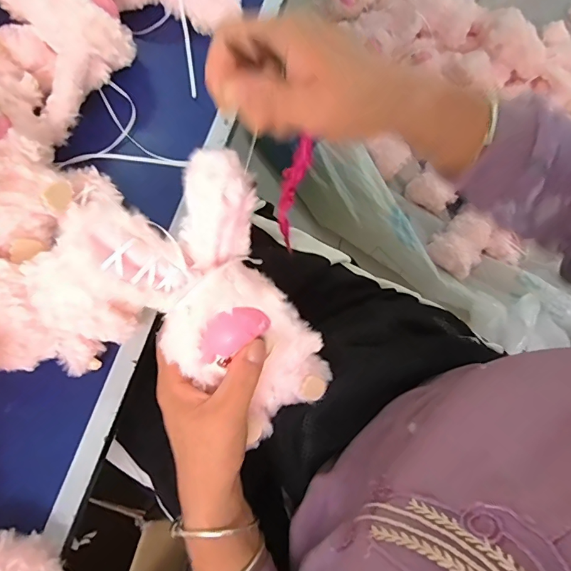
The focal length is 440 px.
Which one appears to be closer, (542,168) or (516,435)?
(516,435)

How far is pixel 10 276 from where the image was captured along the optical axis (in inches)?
12.98

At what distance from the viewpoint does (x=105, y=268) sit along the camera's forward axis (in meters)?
0.282

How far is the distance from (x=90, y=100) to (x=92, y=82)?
0.021 m

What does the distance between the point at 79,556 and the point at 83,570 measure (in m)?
0.019

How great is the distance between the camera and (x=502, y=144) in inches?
12.11

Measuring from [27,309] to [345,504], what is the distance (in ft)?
0.926

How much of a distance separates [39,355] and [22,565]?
148mm

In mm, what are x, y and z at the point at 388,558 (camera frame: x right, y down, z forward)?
(56, 150, 240)

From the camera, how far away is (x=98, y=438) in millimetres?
362

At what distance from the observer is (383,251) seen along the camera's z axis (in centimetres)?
91.5

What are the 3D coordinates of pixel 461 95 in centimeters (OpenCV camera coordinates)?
(12.1, -13.1, 29.8)

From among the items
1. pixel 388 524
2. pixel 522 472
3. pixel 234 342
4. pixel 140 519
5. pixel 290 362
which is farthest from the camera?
pixel 140 519

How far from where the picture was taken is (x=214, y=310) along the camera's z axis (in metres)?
0.299

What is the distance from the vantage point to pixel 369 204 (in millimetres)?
912

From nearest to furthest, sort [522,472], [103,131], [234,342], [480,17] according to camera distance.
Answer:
[522,472] → [234,342] → [103,131] → [480,17]

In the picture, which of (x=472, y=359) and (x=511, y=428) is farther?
(x=472, y=359)

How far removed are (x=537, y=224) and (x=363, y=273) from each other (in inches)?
8.68

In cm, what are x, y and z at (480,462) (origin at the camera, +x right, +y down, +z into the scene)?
(11.1, 10.1, 24.8)

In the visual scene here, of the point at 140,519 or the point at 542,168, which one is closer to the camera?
the point at 542,168

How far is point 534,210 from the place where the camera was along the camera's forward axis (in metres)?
0.343

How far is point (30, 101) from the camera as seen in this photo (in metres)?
0.394

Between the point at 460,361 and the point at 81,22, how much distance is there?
0.444 metres
